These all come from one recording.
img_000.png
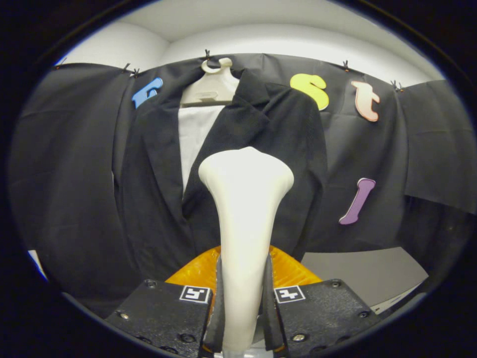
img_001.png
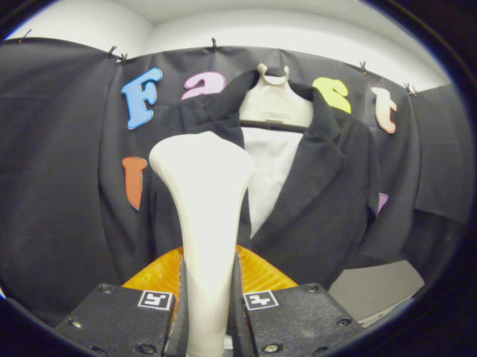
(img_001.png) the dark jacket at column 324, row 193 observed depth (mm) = 239
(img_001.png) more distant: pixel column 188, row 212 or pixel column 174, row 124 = pixel column 174, row 124
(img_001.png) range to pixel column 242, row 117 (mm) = 257
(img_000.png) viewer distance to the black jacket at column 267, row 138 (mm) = 240
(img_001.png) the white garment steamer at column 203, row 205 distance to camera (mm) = 119
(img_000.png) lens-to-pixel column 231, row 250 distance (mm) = 109
